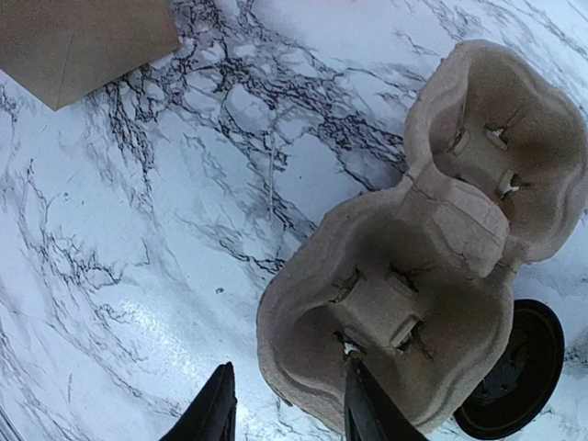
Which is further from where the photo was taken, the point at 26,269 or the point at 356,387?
the point at 26,269

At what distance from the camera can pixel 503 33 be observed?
186 millimetres

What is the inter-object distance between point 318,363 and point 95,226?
0.572ft

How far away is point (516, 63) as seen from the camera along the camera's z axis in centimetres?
13.4

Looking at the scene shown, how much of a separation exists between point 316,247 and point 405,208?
0.042 meters

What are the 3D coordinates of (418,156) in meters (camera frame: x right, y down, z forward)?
(0.058, -0.027, 0.129)

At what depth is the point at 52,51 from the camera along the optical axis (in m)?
0.151

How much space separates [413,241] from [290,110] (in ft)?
0.363

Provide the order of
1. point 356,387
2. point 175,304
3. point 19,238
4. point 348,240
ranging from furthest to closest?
1. point 19,238
2. point 175,304
3. point 348,240
4. point 356,387

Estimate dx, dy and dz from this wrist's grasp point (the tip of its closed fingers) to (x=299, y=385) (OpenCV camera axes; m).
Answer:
(0.004, 0.014, 0.019)

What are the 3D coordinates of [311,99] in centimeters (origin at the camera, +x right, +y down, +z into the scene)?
(1.6, -7.5, 19.3)

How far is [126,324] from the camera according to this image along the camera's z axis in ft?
0.611

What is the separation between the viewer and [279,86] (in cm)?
19.6

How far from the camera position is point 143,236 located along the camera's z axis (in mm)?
192

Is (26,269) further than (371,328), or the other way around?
(26,269)

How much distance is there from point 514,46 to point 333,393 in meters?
0.277

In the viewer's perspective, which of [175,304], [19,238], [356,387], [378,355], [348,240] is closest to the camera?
[356,387]

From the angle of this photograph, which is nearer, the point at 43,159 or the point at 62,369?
the point at 62,369

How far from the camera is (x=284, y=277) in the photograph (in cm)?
12.5

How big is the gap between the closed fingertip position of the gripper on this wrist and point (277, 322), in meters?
0.026

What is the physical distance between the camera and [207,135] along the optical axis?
0.197 meters

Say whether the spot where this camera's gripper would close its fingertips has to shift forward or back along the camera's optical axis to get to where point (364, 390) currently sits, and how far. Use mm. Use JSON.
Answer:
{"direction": "back", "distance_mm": 19}

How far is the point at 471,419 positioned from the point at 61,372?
0.957ft

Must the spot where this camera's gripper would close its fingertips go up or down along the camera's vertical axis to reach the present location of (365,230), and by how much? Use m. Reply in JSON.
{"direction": "up", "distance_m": 0.046}

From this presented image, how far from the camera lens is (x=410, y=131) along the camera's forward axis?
13.1 centimetres

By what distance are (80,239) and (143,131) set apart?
0.299ft

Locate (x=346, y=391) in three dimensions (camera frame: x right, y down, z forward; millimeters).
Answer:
(20, 56, 91)
